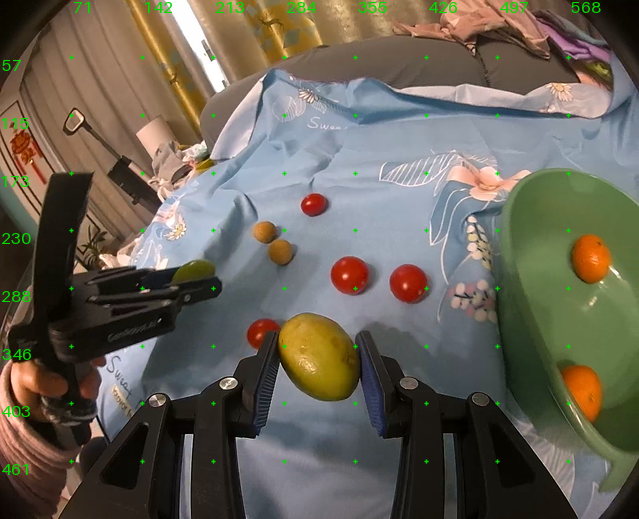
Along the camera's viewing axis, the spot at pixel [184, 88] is 767 mm out.
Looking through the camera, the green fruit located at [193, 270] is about 188 mm away.
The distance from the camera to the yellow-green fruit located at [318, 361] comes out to 95 mm.
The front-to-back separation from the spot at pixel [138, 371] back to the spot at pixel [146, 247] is 181 mm.
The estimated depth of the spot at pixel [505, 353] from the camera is 99 mm.
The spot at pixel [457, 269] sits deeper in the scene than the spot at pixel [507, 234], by 63 mm.
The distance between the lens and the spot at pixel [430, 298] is 173 mm.
